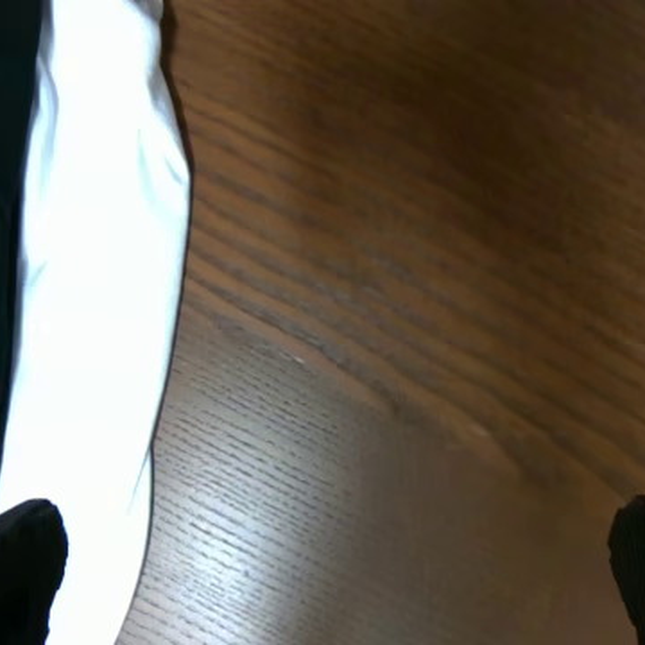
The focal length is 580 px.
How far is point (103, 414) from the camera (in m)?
0.231
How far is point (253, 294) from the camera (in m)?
0.233
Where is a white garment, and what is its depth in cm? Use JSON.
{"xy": [108, 172], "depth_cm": 21.8}
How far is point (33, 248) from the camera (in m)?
0.220
